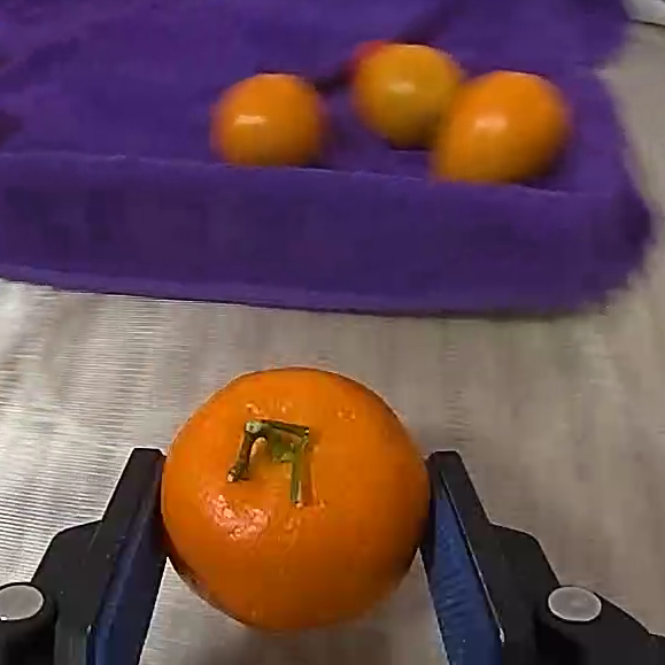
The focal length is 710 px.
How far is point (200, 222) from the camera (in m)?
0.174
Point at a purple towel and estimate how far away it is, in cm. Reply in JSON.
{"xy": [111, 38], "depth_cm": 29.5}
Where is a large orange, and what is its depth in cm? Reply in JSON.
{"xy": [296, 479], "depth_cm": 9.4}
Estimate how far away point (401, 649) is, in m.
0.122
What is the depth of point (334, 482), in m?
0.094
